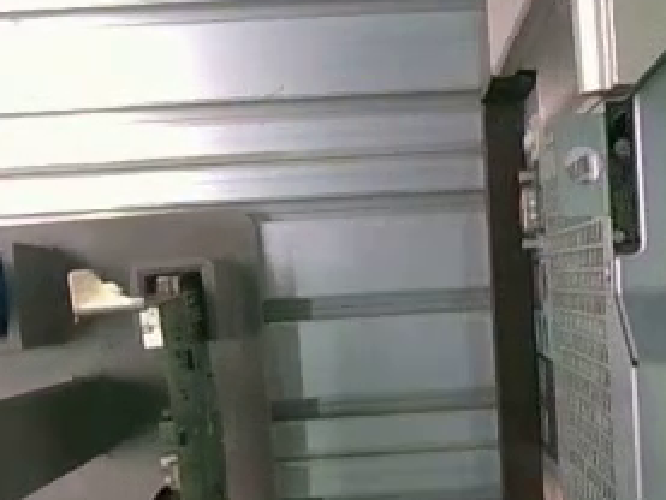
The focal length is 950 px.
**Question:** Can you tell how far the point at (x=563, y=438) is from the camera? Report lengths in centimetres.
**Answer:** about 30.7 centimetres

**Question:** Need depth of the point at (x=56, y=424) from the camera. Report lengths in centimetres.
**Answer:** about 32.3 centimetres

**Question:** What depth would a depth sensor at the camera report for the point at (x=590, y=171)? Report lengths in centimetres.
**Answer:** about 22.2 centimetres

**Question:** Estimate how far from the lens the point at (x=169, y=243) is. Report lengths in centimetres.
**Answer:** about 38.0 centimetres

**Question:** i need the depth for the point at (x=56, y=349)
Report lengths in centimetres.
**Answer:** about 38.1 centimetres

